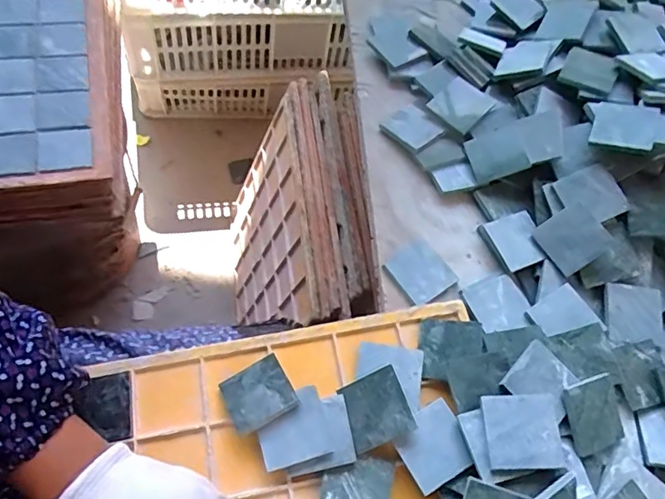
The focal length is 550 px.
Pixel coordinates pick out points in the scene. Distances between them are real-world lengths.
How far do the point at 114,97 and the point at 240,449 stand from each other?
42.0 cm

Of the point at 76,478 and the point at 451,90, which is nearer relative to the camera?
the point at 76,478

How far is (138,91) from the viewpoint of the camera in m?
0.939

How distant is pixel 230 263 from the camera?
961 millimetres

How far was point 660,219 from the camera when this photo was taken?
467mm

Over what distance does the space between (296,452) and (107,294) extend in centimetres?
65.8

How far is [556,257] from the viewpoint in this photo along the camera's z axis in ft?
1.561

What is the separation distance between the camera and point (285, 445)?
0.391 meters

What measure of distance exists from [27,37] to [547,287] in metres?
0.582

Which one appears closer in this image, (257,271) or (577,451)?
(577,451)

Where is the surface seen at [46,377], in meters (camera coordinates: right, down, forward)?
(-0.175, 0.078, 0.333)

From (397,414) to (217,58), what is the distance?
70.2cm

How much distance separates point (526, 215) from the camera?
498 mm

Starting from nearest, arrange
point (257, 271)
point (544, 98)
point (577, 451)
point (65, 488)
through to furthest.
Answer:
point (65, 488)
point (577, 451)
point (544, 98)
point (257, 271)

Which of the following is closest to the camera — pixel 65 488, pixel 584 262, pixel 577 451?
pixel 65 488

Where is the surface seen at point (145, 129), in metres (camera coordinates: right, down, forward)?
(-0.350, -0.224, 1.023)

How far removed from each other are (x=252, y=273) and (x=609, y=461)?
0.579m

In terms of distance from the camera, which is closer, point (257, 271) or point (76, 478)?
point (76, 478)

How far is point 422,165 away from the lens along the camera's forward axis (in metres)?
0.520

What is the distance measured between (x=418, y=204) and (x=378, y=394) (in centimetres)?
18.7

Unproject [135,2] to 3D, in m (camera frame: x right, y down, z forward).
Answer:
(-0.269, -0.338, 0.748)

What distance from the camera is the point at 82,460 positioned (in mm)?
335

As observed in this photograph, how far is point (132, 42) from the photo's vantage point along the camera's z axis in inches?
32.17
